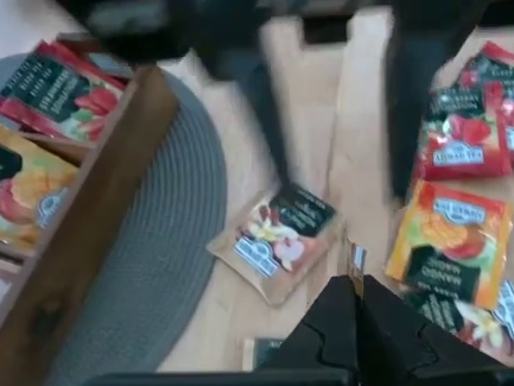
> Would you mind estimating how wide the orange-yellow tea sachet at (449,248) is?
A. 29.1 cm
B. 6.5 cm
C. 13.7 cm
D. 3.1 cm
B
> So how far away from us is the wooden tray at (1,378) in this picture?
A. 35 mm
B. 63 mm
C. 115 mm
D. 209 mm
D
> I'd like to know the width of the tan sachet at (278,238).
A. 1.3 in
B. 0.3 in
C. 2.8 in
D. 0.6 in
C
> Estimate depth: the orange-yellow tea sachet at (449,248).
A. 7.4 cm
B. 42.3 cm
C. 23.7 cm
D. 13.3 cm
C
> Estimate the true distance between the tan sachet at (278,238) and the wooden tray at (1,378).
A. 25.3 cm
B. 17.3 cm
B
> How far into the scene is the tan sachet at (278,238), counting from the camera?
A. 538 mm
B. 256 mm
B
